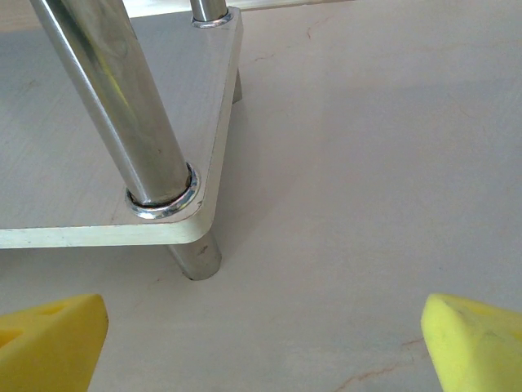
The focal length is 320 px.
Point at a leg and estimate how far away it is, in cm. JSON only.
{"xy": [198, 257], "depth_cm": 16.7}
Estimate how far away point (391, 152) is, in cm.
21.6
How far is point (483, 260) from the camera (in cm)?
16.2
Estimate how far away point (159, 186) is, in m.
0.121
